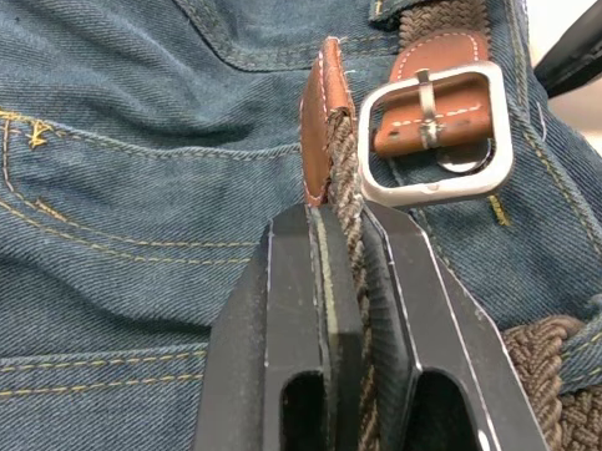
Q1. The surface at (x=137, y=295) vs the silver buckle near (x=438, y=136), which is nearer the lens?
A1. the surface at (x=137, y=295)

